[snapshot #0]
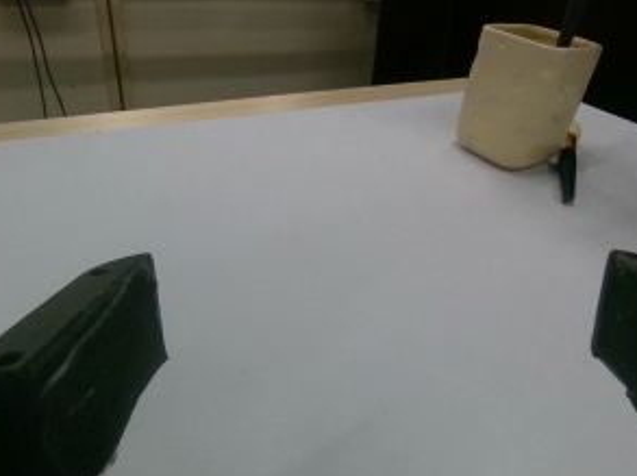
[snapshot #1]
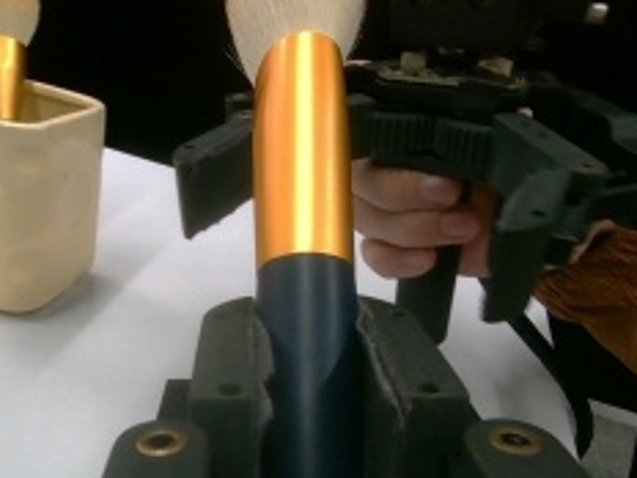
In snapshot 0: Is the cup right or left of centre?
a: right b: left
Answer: a: right
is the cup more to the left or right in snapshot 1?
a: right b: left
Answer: b: left
